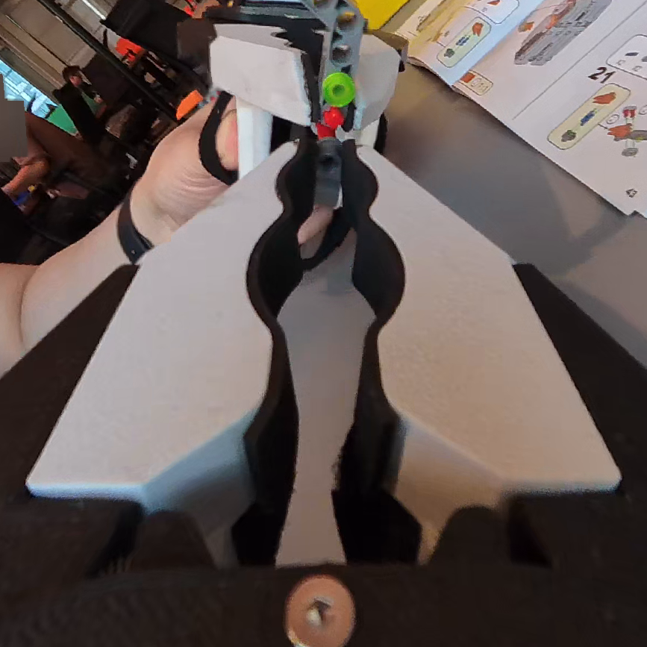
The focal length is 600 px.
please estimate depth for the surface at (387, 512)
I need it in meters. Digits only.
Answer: 0.209
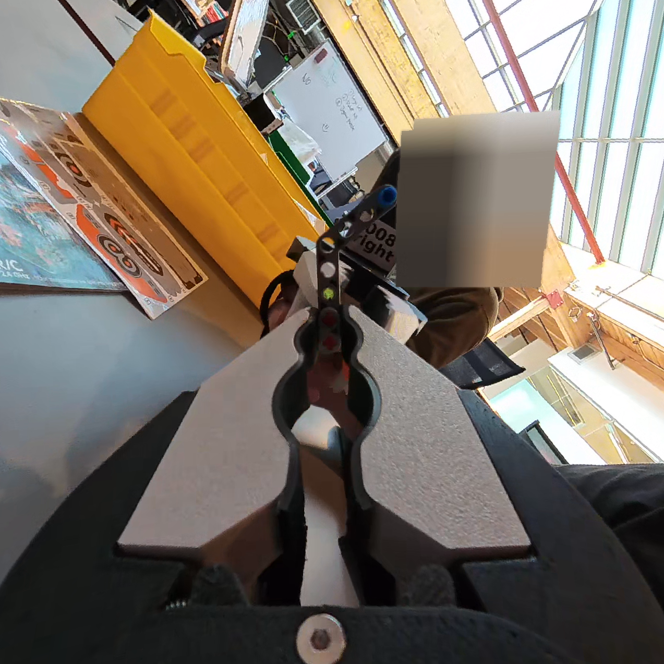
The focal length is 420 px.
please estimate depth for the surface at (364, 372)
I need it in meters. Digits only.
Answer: 0.101
